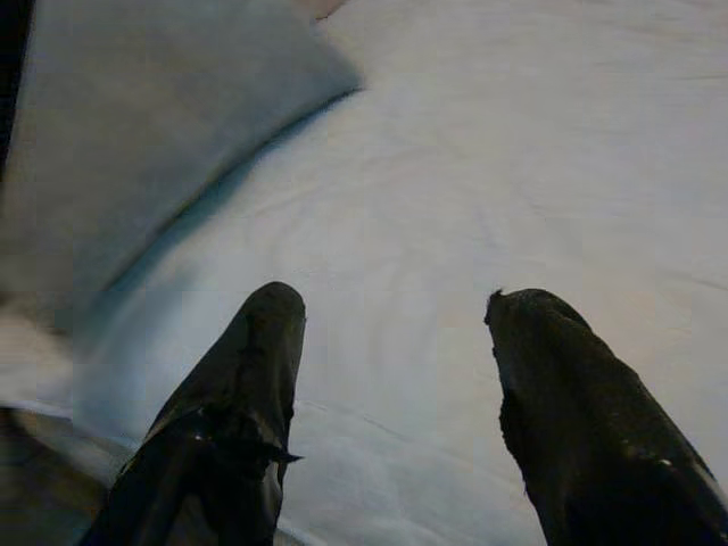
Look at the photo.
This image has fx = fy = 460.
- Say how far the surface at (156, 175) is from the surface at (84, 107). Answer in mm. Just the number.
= 62
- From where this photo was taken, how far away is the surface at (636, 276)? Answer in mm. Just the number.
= 273
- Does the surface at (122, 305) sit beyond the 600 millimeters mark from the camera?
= No.
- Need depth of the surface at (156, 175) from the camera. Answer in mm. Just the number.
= 343
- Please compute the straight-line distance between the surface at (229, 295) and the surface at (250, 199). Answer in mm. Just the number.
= 104
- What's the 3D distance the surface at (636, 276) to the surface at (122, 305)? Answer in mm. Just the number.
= 355
